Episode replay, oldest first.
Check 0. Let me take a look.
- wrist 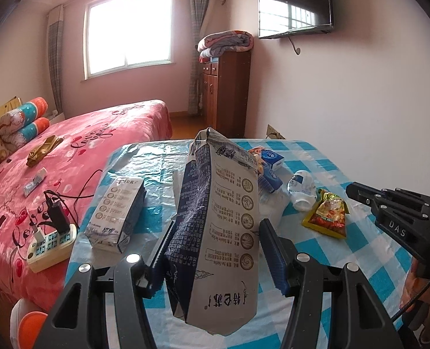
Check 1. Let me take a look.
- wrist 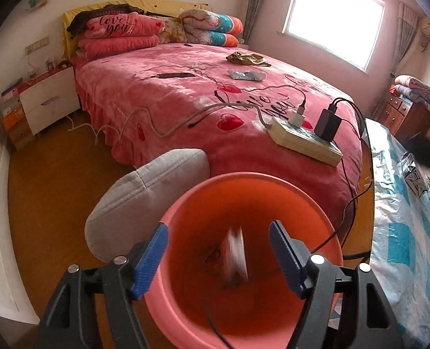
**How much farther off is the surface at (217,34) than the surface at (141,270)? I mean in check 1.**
By about 1356 mm.

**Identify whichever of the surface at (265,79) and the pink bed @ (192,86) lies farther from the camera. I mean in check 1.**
It would be the surface at (265,79).

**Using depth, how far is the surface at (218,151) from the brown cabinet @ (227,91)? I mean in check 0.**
Estimated: 1580 mm.

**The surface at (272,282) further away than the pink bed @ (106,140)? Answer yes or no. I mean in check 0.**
No.

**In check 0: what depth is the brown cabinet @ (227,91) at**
Estimated at 1509 mm.

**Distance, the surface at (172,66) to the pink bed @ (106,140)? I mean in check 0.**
Estimated: 2002 mm.

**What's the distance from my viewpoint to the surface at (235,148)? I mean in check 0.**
133 mm.

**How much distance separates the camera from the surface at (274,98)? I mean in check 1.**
Estimated at 539 mm.

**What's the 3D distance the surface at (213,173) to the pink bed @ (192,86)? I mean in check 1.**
They're about 310 mm apart.

